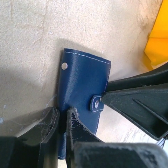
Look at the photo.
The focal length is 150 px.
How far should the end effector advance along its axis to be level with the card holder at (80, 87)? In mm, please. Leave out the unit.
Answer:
18
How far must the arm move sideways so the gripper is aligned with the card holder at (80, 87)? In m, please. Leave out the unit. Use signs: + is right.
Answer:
0.016
